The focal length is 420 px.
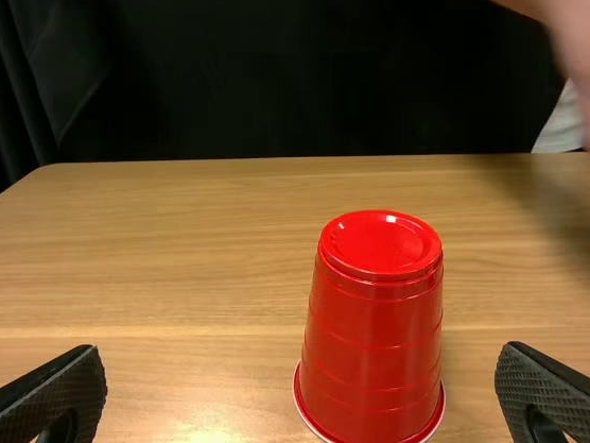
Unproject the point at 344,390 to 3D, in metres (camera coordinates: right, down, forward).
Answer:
(0.025, 0.087, 0.212)

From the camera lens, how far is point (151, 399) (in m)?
0.260

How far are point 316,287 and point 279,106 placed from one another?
0.465 m

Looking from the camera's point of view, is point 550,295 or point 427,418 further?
point 550,295

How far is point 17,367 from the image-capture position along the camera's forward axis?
28.6 cm

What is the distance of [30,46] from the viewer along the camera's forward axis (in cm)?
60.0

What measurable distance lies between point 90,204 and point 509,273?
461 millimetres

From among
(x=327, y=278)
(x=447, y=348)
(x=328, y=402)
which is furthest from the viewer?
(x=447, y=348)

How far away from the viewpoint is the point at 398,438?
0.219 m

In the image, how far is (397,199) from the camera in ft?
1.604

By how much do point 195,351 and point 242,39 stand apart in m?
0.453

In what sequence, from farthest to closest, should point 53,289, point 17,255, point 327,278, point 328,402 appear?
1. point 17,255
2. point 53,289
3. point 328,402
4. point 327,278

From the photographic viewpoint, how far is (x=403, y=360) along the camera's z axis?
0.200m

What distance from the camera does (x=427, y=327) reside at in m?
0.200

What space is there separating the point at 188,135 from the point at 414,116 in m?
0.348

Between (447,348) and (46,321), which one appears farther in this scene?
(46,321)

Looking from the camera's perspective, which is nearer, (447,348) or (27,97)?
(447,348)

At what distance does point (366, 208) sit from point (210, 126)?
0.991ft

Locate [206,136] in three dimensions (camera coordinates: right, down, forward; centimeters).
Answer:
(-13.8, -13.3, 65.1)

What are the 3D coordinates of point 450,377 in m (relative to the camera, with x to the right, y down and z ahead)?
(0.102, 0.102, 0.268)

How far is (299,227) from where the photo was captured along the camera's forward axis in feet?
1.439

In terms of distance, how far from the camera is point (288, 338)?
0.303 meters
